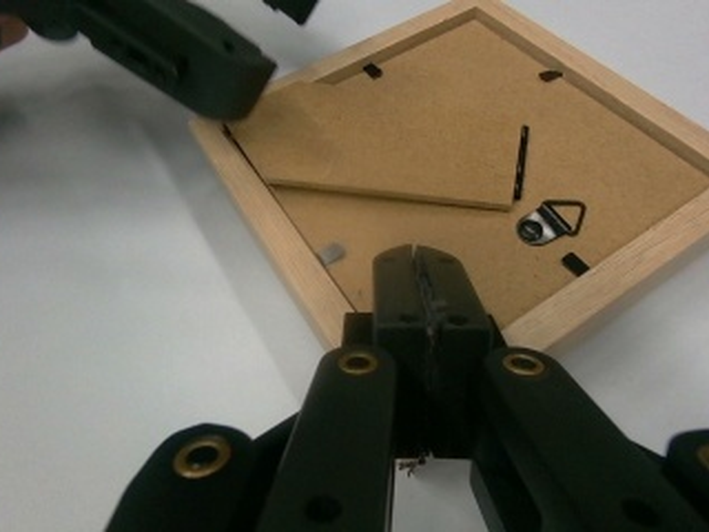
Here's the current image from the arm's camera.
In this image, which is closer: the spot at (111,413) or the spot at (419,264)?
A) the spot at (111,413)
B) the spot at (419,264)
B
delta depth the spot at (539,87) vs the spot at (661,256)?
A) 4.1 cm
B) 6.5 cm
A
What's the camera's distance to the spot at (581,371)?
A) 19.2 cm
B) 12.9 cm
B
The spot at (273,227) or the spot at (532,49), farther from camera?
A) the spot at (532,49)
B) the spot at (273,227)
A
Now find how far the spot at (419,264) is from the spot at (539,87).
A) 18.8 cm
B) 9.8 cm
B
